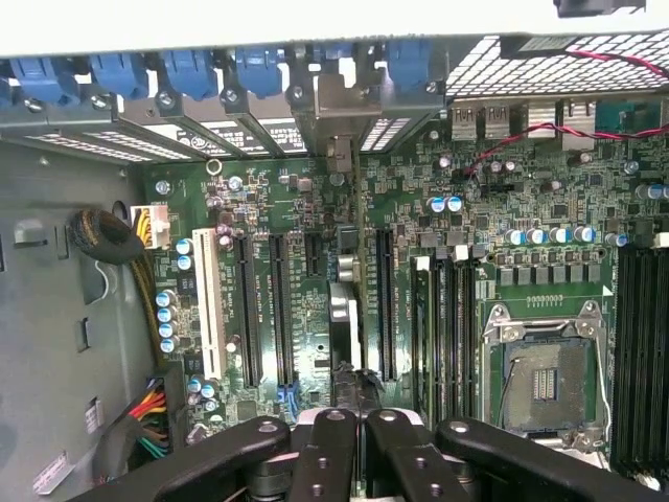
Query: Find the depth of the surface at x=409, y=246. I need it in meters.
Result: 0.240
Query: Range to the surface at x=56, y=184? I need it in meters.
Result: 0.170
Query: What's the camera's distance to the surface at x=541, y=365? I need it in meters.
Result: 0.247
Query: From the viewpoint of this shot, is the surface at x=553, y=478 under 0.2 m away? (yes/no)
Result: yes
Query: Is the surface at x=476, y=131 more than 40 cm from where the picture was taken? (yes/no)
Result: no
